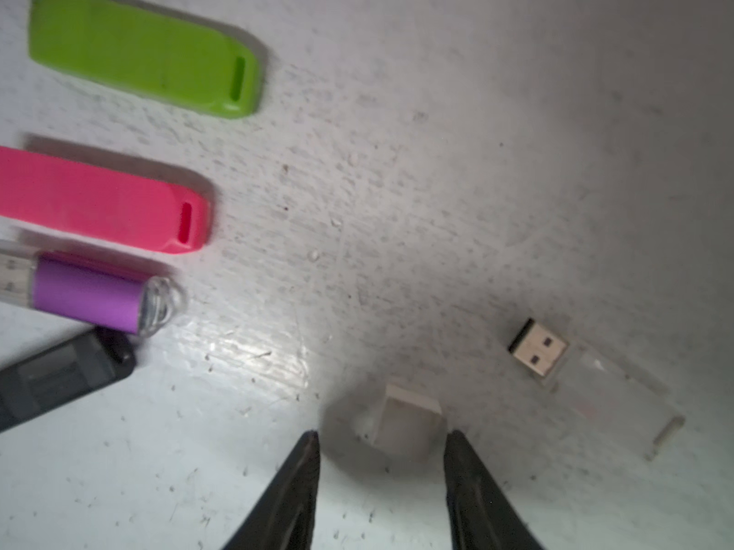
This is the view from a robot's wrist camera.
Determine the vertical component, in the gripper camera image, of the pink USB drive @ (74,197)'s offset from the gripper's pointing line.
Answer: up 6.8 cm
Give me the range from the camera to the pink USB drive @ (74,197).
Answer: 8.3 cm
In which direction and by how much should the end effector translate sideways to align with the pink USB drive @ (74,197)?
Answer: left 8.3 cm
